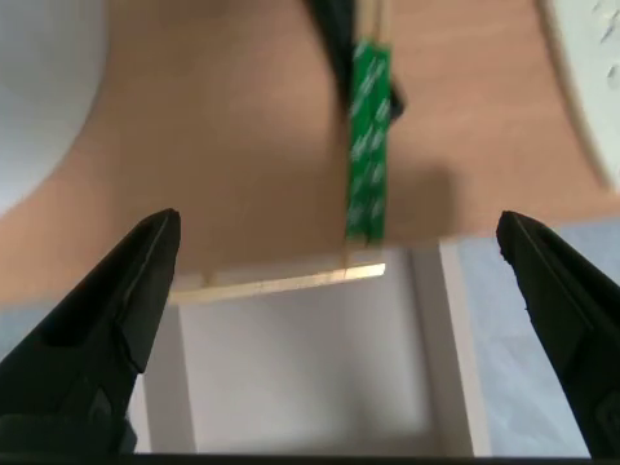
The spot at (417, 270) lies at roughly 560 mm from the camera.
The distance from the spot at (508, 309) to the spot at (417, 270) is 456 mm.
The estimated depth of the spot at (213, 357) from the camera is 554 mm.
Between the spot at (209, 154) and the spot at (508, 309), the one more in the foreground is the spot at (209, 154).
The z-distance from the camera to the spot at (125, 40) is 189 mm.
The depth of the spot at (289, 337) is 562 mm.
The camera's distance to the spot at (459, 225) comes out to 186 mm.
